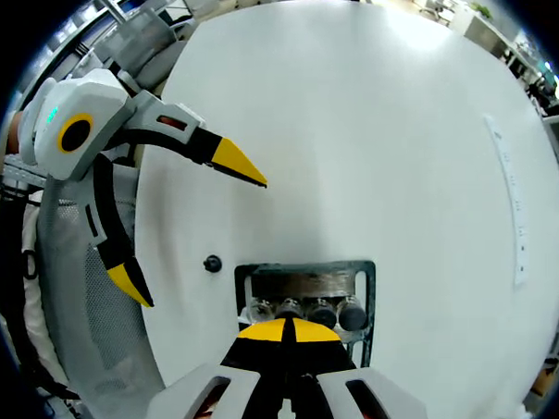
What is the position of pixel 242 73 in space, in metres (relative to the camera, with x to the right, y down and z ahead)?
(-0.058, -0.211, 0.246)

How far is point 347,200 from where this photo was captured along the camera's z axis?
189 millimetres

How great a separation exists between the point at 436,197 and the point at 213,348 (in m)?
0.318

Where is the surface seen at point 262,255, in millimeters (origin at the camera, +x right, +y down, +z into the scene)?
(-17, 46, 192)

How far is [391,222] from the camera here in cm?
17.8

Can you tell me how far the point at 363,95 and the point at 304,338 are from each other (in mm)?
267

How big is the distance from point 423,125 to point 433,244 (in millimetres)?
154

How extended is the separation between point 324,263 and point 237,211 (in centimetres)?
10.4

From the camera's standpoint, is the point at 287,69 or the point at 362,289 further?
the point at 287,69

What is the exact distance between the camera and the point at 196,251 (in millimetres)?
204

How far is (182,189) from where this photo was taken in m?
0.221

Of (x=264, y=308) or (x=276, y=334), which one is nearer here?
(x=276, y=334)

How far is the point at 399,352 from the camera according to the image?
0.485 feet

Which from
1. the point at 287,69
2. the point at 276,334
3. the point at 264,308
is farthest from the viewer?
the point at 287,69

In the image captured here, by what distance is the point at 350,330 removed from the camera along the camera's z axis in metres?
0.109

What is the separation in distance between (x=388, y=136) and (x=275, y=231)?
0.171m

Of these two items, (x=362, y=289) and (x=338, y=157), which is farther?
(x=338, y=157)

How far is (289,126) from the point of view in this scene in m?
0.214

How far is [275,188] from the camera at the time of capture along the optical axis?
0.203 metres

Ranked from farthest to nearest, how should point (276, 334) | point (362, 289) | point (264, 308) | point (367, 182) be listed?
1. point (367, 182)
2. point (362, 289)
3. point (264, 308)
4. point (276, 334)

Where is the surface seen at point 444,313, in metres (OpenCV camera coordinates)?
(0.197, 0.118, 0.146)

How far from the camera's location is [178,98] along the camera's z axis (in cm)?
25.9

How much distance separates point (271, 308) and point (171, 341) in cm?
18.2
